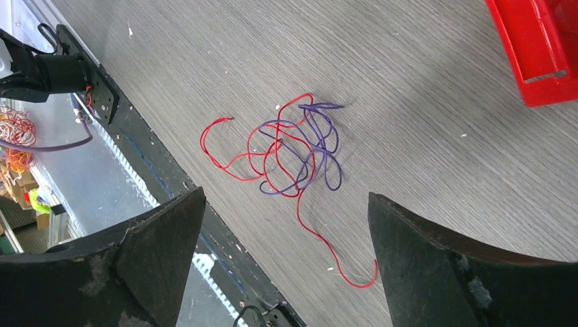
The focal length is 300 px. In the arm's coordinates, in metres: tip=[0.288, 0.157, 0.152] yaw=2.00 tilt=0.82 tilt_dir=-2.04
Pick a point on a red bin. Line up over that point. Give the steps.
Red bin: pixel (539, 41)
Spot straight below the gripper: (375, 148)
Gap right in the image ≈ 0.096 m
Gap up in the image ≈ 0.078 m
Image right, in the arm's axes = (cos(yaw), sin(yaw)) = (cos(2.00), sin(2.00)) = (-0.416, 0.909)
Image up, in the arm's axes = (-sin(yaw), cos(yaw)) = (-0.909, -0.416)
Move = gap right × image right + gap up × image up = 0.096 × (-0.416, 0.909) + 0.078 × (-0.909, -0.416) = (-0.111, 0.055) m
Goal = tip + move = (0.288, 0.157) + (-0.111, 0.055) = (0.177, 0.212) m
Distance to move = √((-0.111)² + 0.055²) = 0.124 m
Already lined up (within 0.02 m)? 0.124 ≥ 0.02, so no
